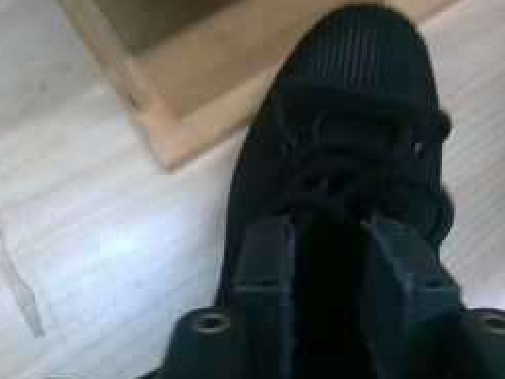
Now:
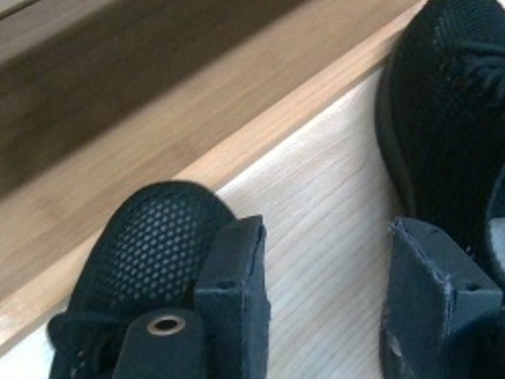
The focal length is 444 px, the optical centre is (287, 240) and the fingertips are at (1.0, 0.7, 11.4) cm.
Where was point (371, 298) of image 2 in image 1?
out of view
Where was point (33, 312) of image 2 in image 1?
[212, 131]
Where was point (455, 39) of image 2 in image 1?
out of view
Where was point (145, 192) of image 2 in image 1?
[339, 15]
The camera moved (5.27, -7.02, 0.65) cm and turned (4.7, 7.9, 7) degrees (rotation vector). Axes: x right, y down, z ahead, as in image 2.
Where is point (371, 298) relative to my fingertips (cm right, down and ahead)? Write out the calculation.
In image 1: out of view, so can't triangulate
Depth ~ 25.2 cm
Right of the camera = (x - centre x) * depth / focal length = (371 - 287) * 25.2 / 444 = 4.8 cm
Down from the camera = (y - centre y) * depth / focal length = (298 - 240) * 25.2 / 444 = 3.3 cm
Offset = (right, down, depth) - fingertips = (4.8, 3.3, 25.2) - (1.0, 0.7, 11.4) = (3.8, 2.6, 13.8) cm
If I closed now, would that point be between the fingertips? no
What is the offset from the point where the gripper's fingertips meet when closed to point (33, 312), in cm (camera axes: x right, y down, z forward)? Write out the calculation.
In image 1: (212, 131)
Lens distortion: small
Without the rotation = (212, 131) rotated by (-4.7, -7.9, -7) degrees = (138, 180)
Parallax in y = 180 - 312 = -132 px
Pixels from centre = 180 - 240 = -60 px
Depth = (focal length * move down - pixels from centre * move ahead) / parallax = (444 * (-7.02) - (-60) * 0.65) / (-132) = (-3116.88 - (-39)) / (-132) = -3077.88 / (-132) = 23.3 cm
Right of the camera ~ -13.5 cm
Down from the camera ~ 3.8 cm
Offset = (right, down, depth) - fingertips = (-13.5, 3.8, 23.3) - (1.0, 0.7, 11.4) = (-14.5, 3.1, 11.9) cm
If I closed now, would that point be between the fingertips? no
